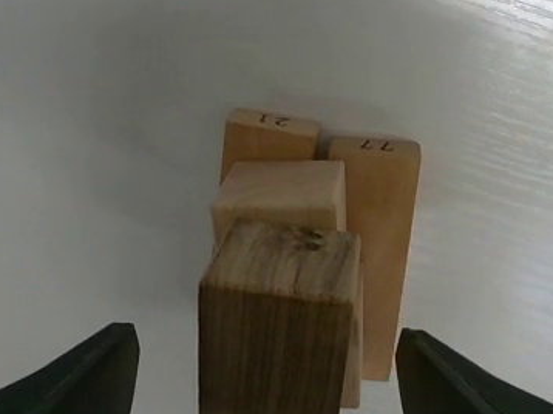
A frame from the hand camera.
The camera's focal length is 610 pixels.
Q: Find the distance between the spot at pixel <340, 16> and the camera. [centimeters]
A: 15.9
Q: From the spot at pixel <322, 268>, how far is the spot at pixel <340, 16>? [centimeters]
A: 7.3
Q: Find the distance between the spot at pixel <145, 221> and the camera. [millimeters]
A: 193
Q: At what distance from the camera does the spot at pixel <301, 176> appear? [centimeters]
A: 14.8
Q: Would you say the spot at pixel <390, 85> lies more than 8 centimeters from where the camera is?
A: yes
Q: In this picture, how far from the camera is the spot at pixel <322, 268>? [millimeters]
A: 118
